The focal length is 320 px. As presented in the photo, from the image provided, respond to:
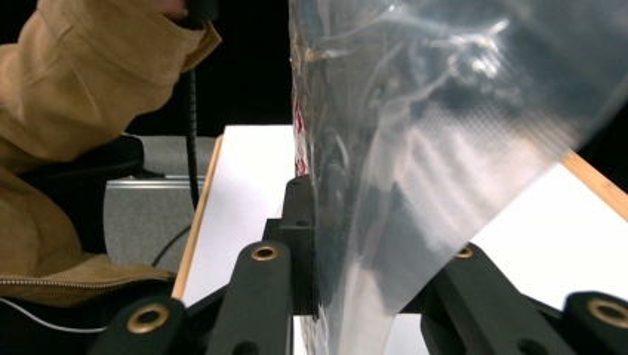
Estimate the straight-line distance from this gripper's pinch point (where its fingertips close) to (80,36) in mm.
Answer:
282

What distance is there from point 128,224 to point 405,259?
1.392 metres

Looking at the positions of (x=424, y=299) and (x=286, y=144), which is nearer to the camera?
(x=424, y=299)

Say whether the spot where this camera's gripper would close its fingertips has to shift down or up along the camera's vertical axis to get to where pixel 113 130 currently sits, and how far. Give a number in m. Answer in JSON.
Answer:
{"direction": "up", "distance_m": 0.056}

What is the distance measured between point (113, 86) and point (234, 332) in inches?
12.50

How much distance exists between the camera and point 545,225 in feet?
1.226

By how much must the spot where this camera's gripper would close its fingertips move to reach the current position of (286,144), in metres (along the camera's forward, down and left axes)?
(0.366, -0.056, 0.049)

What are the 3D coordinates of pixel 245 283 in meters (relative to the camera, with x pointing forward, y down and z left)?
(0.064, 0.021, 0.014)

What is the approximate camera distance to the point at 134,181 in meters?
1.422

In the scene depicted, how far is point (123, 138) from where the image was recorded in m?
0.454

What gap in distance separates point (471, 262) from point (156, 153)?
1.723 metres

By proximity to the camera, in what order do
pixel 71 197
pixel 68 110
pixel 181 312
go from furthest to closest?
pixel 71 197, pixel 68 110, pixel 181 312

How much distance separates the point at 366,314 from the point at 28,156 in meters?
0.420

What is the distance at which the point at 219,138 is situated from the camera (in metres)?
0.494

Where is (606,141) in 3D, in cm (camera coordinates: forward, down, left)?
(123.6, -14.1, -113.3)

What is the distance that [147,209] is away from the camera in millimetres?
1299

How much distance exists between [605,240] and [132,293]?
0.548 m

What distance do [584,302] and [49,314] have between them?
15.67 inches

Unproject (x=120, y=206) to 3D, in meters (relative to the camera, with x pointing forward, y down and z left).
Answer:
(1.305, 0.118, 0.786)

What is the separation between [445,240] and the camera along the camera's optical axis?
65mm

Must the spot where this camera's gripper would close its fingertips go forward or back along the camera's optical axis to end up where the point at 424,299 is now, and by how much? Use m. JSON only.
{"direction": "back", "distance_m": 0.037}

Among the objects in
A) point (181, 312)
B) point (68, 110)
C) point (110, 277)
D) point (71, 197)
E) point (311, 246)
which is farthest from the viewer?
point (71, 197)

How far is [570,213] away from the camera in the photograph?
392 millimetres

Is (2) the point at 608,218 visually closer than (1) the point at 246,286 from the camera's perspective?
No

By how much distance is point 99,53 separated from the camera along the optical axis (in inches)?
10.73

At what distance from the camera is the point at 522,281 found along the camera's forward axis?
0.313 meters

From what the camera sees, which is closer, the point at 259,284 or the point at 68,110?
the point at 259,284
